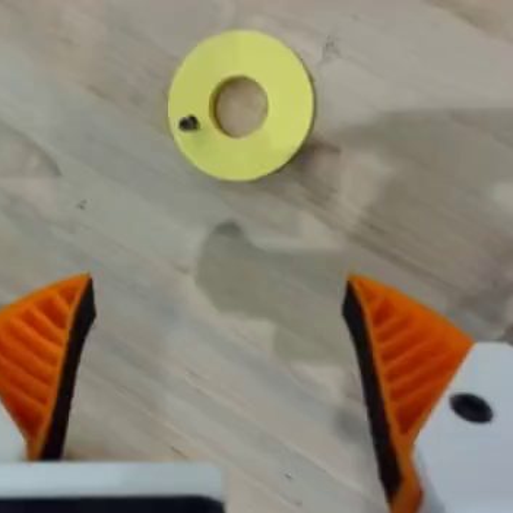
the yellow disc @ x=241, y=53 width	0.087 m
sensor-to-small dark screw @ x=189, y=123 distance	0.330 m
